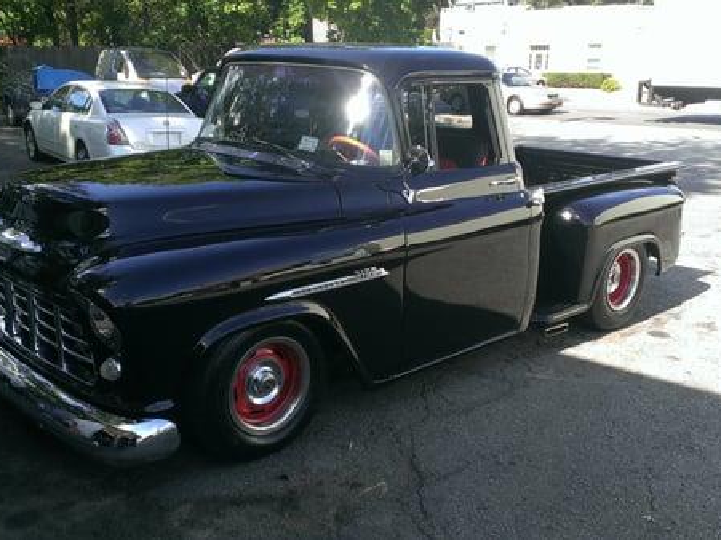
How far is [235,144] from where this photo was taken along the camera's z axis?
4.46 metres

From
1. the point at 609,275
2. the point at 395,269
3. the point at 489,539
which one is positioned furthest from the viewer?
the point at 609,275

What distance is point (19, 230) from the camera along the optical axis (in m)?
3.64

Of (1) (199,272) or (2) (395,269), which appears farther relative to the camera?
(2) (395,269)

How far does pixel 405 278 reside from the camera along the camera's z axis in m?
4.04

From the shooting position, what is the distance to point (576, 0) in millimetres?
72242

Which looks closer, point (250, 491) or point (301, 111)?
point (250, 491)

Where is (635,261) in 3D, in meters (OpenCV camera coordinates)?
(2.02, -0.06, 5.87)

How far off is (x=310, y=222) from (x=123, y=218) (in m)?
0.86

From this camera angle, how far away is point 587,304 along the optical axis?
5350 mm

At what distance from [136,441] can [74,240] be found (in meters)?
0.90

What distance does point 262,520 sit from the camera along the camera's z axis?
10.8 feet

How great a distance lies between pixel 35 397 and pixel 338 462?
139 cm

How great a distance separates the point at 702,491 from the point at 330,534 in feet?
5.74

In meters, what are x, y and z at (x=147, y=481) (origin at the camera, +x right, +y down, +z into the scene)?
(-0.95, 0.95, 3.56)

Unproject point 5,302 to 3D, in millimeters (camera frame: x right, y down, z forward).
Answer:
(-1690, 156, 3784)

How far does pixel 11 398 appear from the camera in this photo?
3.46 meters

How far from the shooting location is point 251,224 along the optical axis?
362 cm

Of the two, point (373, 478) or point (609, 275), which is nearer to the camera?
point (373, 478)

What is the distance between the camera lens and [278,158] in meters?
4.16

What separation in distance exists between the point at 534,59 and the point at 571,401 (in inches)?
1788

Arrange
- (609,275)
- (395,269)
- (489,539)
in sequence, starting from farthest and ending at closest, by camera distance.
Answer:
1. (609,275)
2. (395,269)
3. (489,539)

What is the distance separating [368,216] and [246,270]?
80 centimetres
